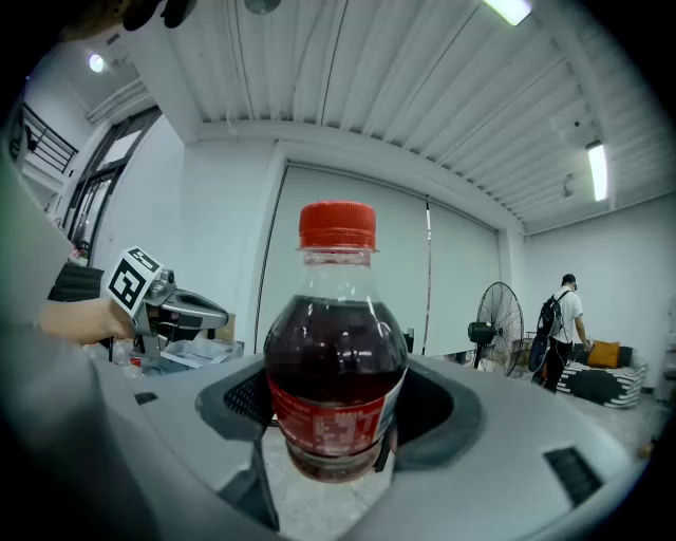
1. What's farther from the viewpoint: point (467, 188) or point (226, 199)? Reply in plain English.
As for point (467, 188) and point (226, 199), the farther away is point (467, 188).
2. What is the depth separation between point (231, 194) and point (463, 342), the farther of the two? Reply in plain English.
Point (463, 342) sits deeper in the scene than point (231, 194), by 54.7 centimeters.
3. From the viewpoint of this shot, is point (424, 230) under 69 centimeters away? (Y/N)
N
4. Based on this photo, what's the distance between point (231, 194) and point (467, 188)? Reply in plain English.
The distance from point (231, 194) to point (467, 188) is 263.3 centimeters.
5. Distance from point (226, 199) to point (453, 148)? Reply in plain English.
Between point (453, 148) and point (226, 199), the distance is 222.0 centimeters.
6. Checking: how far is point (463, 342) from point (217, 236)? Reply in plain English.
The segment joining point (463, 342) and point (217, 236) has a length of 288.9 centimeters.
